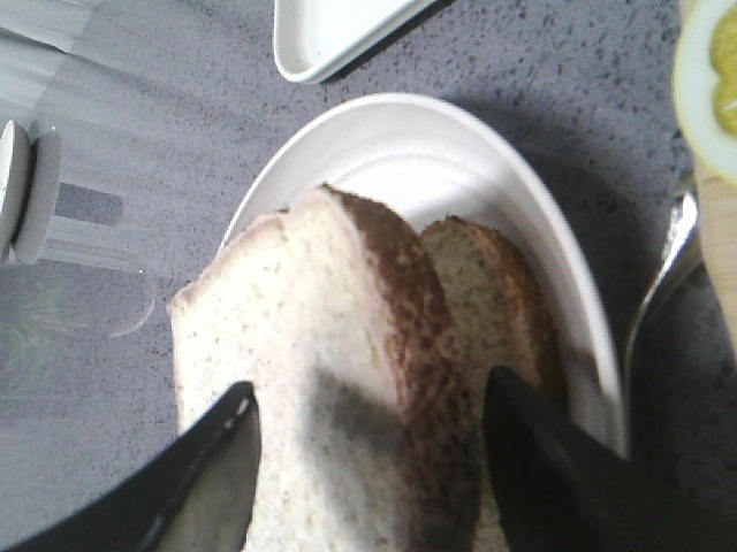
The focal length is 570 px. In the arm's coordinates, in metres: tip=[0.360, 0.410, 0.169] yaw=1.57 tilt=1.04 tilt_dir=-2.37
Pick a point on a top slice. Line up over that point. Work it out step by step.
Top slice: at (301, 346)
Going straight down, the gripper lands at: (379, 418)
Gap right in the picture ≈ -0.018 m
Gap up in the picture ≈ 0.016 m
Picture right, in the arm's axes = (cos(yaw), sin(yaw)) = (cos(1.57), sin(1.57)) = (0.001, 1.000)
Picture up, in the arm's axes = (-sin(yaw), cos(yaw)) = (-1.000, 0.001)
Move = gap right · picture right + gap up · picture up = -0.018 · (0.001, 1.000) + 0.016 · (-1.000, 0.001) = (-0.016, -0.018) m
New position = tip + move = (0.360, 0.410) + (-0.016, -0.018) = (0.344, 0.392) m
Distance to move = √((-0.016)² + (-0.018)²) = 0.024 m
Lined up already (within 0.02 m)? 0.024 ≥ 0.02, so no
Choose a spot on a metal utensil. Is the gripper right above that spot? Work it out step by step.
Metal utensil: at (668, 254)
Going straight down, the gripper lands at: (379, 418)
Gap right in the picture ≈ 0.044 m
Gap up in the picture ≈ 0.031 m
Picture right, in the arm's axes = (cos(yaw), sin(yaw)) = (cos(1.57), sin(1.57)) = (0.001, 1.000)
Picture up, in the arm's axes = (-sin(yaw), cos(yaw)) = (-1.000, 0.001)
Move = gap right · picture right + gap up · picture up = 0.044 · (0.001, 1.000) + 0.031 · (-1.000, 0.001) = (-0.031, 0.044) m
New position = tip + move = (0.360, 0.410) + (-0.031, 0.044) = (0.329, 0.454) m
Distance to move = √((-0.031)² + 0.044²) = 0.054 m
Lined up (within 0.02 m)? 0.054 ≥ 0.02, so no
